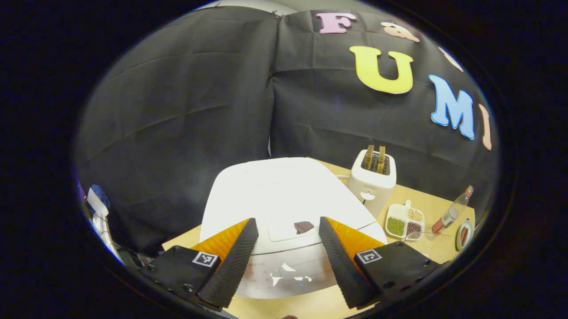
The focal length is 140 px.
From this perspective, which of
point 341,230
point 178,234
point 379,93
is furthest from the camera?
point 178,234

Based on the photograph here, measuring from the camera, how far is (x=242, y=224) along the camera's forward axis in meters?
0.13

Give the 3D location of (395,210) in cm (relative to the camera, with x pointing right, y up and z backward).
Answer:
(33.3, -17.0, -30.6)

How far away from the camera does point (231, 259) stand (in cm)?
7.1

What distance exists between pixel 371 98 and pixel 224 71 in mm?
623

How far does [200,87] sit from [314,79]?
49.9 cm

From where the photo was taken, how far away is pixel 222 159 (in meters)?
0.60

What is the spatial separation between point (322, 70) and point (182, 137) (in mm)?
681

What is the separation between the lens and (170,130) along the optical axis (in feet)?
1.29

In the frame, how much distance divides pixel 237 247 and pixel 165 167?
556mm

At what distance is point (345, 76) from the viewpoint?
46.2cm

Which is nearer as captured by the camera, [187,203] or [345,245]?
[345,245]

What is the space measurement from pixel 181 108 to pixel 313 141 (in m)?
0.62

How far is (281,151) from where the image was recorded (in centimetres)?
84.3

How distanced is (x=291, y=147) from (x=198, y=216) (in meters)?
0.68

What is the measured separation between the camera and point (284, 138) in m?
0.79

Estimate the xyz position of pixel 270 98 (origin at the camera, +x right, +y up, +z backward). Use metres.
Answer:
(-0.073, 0.359, -0.642)

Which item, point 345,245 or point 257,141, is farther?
point 257,141

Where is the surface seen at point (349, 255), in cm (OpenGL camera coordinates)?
(4.5, -7.6, -7.1)

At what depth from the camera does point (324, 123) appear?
617mm

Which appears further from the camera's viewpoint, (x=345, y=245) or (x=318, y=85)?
(x=318, y=85)

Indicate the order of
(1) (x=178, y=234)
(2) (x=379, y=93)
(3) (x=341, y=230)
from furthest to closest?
(1) (x=178, y=234)
(2) (x=379, y=93)
(3) (x=341, y=230)

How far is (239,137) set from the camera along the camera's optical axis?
620 mm
